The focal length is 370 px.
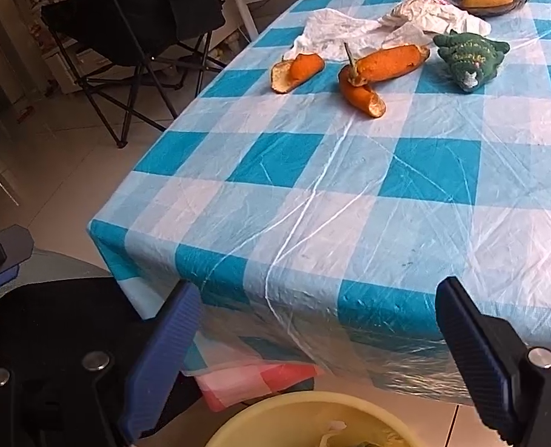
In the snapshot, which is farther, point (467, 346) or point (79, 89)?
point (79, 89)

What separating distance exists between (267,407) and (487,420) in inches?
11.03

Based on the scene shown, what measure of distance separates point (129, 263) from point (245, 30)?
1608 mm

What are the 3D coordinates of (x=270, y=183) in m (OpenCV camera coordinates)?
(-0.004, -0.026, 0.240)

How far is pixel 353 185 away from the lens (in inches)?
8.42

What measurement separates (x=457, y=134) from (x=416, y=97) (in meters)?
0.057

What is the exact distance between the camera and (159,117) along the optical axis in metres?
1.441

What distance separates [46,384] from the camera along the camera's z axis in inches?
2.87

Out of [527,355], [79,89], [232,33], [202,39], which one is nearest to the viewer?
[527,355]

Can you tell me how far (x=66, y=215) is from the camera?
1.301m

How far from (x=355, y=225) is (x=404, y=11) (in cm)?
24.0

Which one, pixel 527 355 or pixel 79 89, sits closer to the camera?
pixel 527 355

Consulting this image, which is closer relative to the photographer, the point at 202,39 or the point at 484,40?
the point at 484,40

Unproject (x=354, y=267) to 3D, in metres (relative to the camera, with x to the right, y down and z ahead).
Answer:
(0.038, 0.021, 0.175)

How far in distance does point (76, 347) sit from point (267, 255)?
198 mm

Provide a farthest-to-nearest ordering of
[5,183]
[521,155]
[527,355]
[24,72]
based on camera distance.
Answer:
[24,72] > [5,183] > [521,155] > [527,355]

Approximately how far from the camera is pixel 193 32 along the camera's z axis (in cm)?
106.5

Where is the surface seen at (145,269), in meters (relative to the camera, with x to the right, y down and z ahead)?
(-0.097, 0.036, 0.266)

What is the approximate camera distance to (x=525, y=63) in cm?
23.6

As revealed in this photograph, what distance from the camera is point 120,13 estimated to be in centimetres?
87.5

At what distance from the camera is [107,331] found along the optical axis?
0.999 ft

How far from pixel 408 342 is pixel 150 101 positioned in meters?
1.685

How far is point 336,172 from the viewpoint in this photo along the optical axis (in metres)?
0.227
